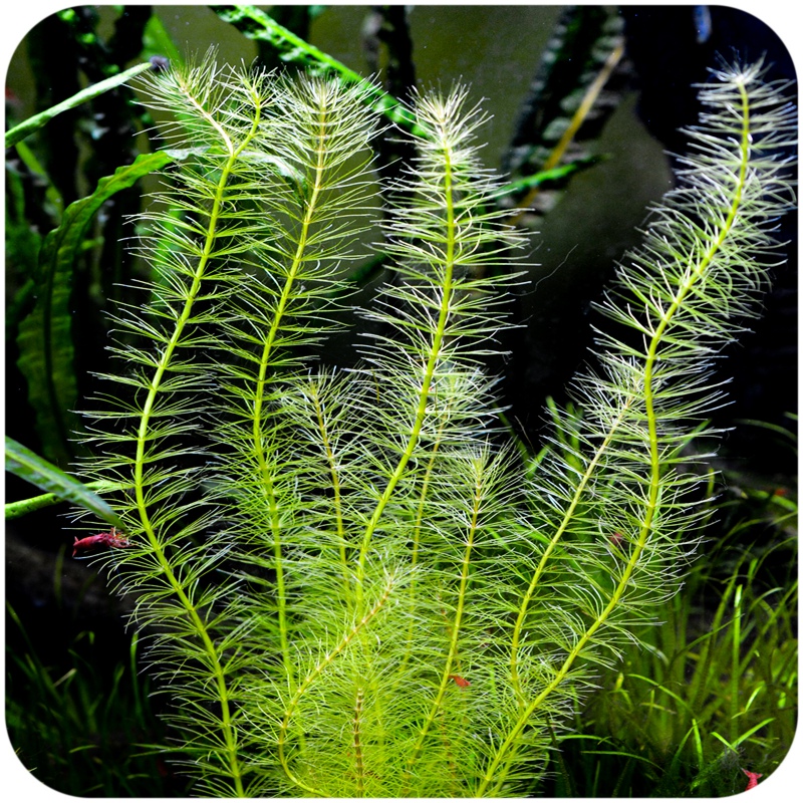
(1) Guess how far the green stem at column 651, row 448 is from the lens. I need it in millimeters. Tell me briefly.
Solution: The green stem at column 651, row 448 sits about 295 mm away.
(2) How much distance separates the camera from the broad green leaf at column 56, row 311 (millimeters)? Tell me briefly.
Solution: 328 mm from the camera.
